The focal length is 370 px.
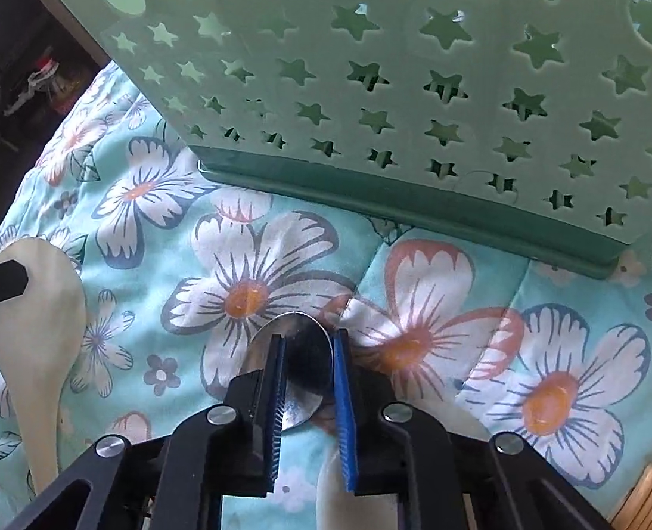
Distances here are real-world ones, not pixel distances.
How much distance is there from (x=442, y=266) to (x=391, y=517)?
0.081 m

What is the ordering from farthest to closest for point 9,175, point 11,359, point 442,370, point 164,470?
point 9,175 > point 11,359 > point 442,370 > point 164,470

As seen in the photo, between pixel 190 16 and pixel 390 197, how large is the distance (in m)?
0.084

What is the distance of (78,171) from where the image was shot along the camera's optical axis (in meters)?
0.178

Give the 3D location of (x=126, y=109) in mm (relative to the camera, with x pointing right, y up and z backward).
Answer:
(-120, 94, -184)

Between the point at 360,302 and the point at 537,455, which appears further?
the point at 360,302

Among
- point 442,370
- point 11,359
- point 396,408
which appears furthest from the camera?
point 11,359

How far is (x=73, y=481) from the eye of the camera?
5.1 cm

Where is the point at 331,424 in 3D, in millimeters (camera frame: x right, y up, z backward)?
(2, -52, -112)

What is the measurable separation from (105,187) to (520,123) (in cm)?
19.0

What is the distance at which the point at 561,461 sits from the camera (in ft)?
0.278

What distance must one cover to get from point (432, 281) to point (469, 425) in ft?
0.155

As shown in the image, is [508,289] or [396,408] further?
[508,289]

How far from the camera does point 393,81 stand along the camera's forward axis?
0.078 meters

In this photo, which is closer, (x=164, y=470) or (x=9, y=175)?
(x=164, y=470)

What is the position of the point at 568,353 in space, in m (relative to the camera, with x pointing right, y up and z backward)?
(0.076, -0.028, -0.095)

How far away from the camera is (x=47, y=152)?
212 millimetres

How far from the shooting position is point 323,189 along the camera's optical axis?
0.430 ft

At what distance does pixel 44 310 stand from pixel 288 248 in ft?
0.432

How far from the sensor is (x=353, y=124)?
0.098 meters

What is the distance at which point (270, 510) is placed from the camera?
0.107m

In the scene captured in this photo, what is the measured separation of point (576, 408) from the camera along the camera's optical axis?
0.288 ft

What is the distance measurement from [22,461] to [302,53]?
0.237 metres
